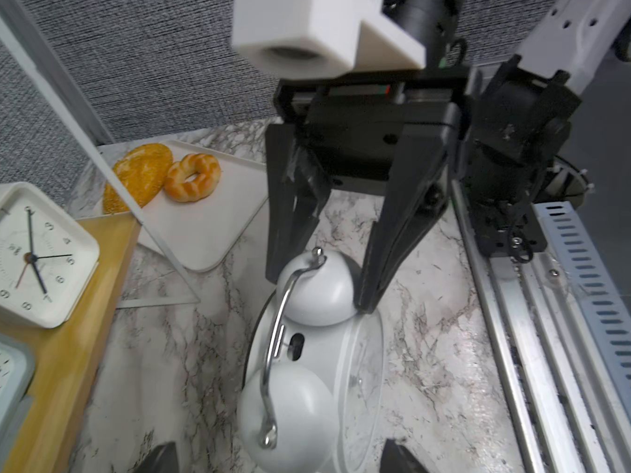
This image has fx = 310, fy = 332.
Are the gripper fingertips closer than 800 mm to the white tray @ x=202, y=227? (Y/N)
Y

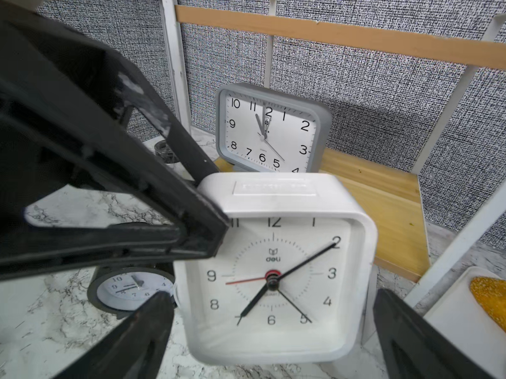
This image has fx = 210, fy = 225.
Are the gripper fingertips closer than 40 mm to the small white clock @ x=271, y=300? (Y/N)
Y

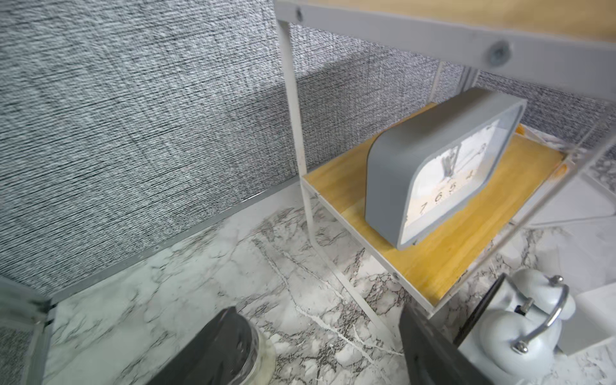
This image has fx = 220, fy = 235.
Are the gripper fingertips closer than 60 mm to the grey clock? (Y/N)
N

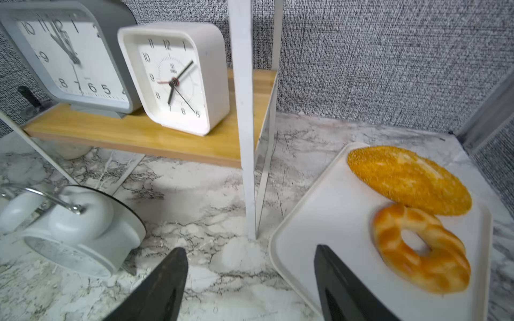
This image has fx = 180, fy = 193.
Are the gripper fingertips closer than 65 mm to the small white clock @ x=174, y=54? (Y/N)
N

